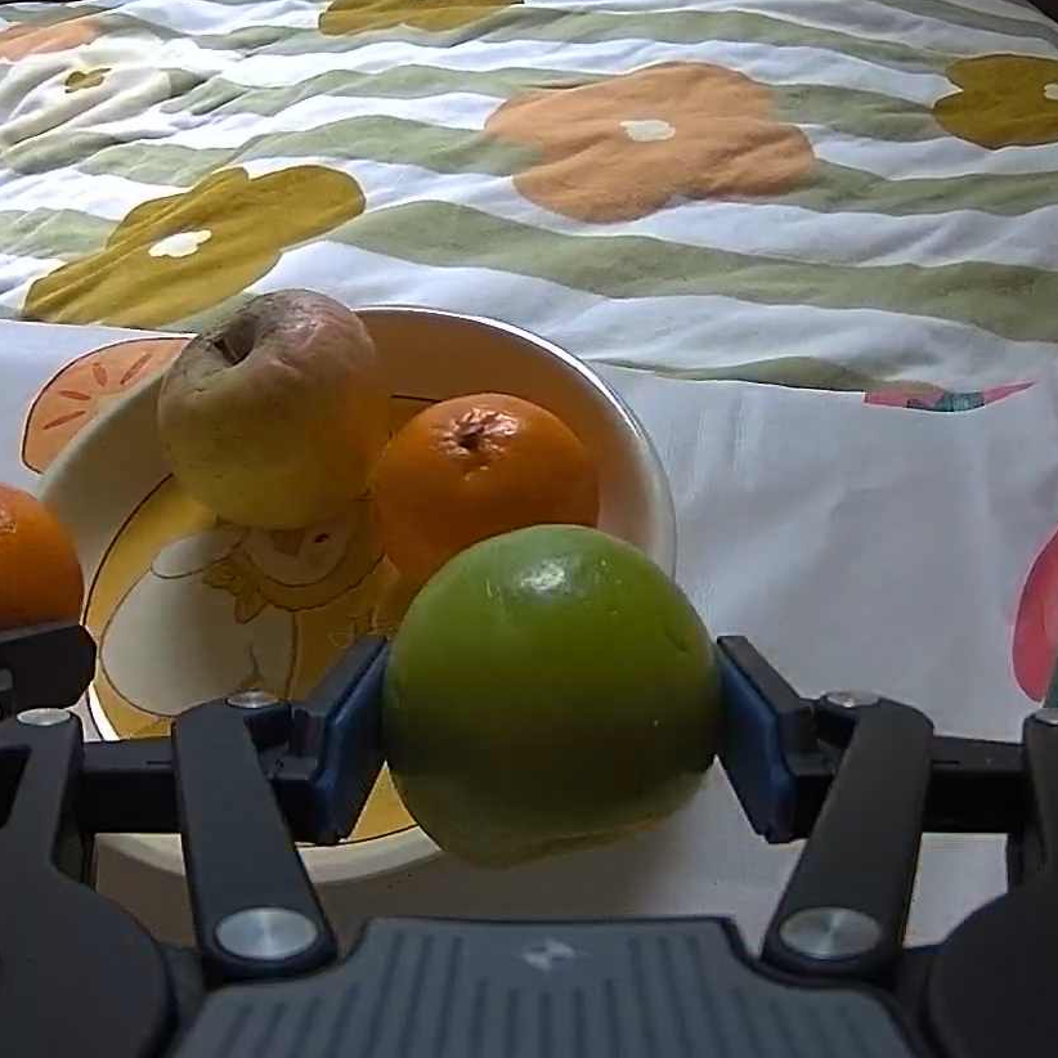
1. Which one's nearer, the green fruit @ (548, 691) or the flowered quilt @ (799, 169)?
the green fruit
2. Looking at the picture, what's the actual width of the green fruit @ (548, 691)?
4.4 cm
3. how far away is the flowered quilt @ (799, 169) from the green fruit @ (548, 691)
72.7 cm
